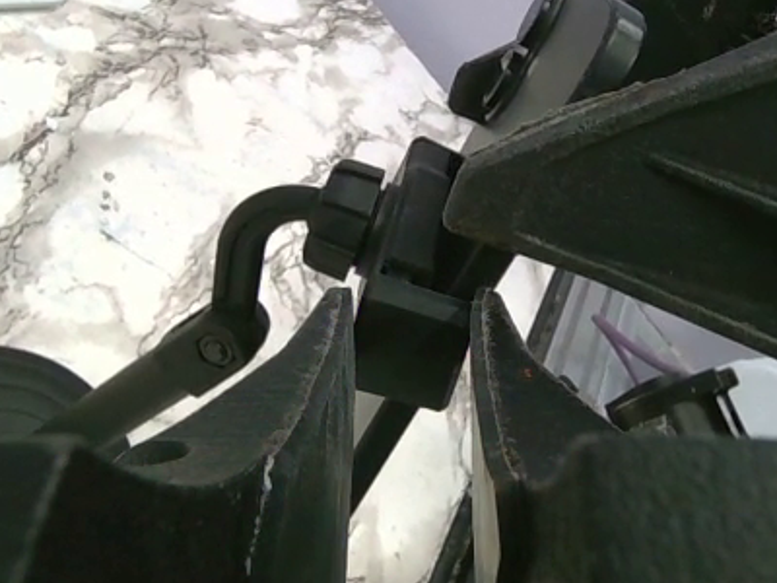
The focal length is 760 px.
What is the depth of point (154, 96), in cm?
44.4
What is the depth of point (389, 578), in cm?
39.4
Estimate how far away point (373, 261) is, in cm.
16.2
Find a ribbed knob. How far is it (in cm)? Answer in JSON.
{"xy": [342, 216], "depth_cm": 17.0}
